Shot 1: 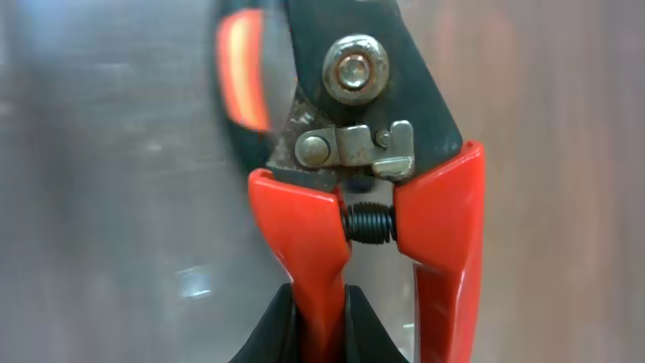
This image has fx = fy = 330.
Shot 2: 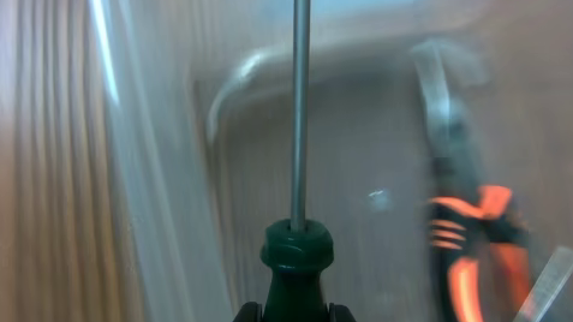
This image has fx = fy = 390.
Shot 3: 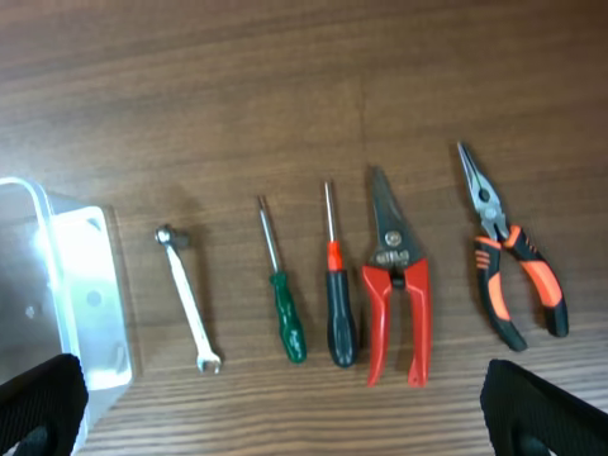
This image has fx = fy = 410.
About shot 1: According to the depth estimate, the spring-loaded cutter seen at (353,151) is 66 mm from the camera.
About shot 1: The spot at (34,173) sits 98 mm from the camera.
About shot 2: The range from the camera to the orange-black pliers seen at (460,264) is 179 mm.
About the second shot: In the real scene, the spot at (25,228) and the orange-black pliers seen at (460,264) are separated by 194 mm, point to point.
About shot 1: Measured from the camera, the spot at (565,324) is 164 mm away.
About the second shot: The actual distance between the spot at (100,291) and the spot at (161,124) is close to 77 mm.
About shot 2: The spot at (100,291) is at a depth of 164 mm.
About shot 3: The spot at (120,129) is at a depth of 347 mm.
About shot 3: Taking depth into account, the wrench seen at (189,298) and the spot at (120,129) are 158 mm apart.
